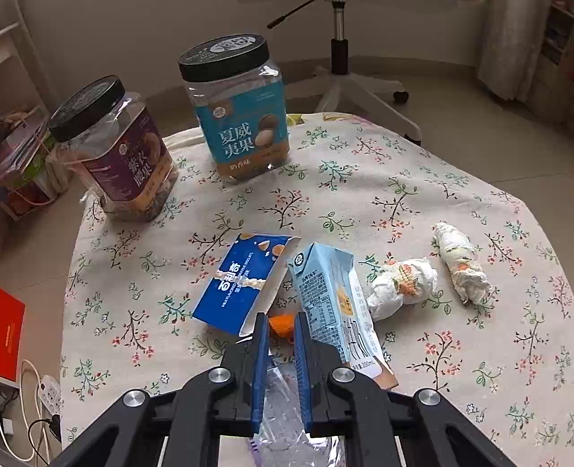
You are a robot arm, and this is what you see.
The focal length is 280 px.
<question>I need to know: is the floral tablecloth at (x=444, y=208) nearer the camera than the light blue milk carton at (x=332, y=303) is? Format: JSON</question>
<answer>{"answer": false}</answer>
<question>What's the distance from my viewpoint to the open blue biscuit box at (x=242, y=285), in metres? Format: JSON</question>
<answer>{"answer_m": 0.220}</answer>
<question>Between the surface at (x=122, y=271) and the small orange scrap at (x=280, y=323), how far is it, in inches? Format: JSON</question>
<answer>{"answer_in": 7.7}</answer>
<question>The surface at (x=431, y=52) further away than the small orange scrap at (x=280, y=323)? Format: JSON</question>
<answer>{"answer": true}</answer>
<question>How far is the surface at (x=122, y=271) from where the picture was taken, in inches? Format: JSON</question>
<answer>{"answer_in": 10.7}</answer>
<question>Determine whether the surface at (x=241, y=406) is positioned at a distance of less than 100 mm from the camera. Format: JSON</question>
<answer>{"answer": true}</answer>
